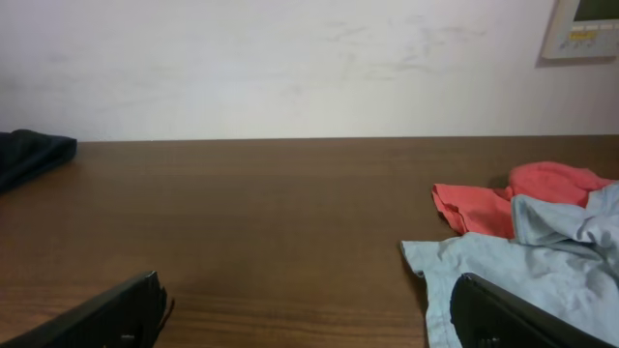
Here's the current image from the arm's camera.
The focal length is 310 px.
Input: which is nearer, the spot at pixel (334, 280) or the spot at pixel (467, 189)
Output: the spot at pixel (334, 280)
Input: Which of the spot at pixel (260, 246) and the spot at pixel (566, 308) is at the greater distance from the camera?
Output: the spot at pixel (260, 246)
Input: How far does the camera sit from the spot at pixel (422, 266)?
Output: 316 mm
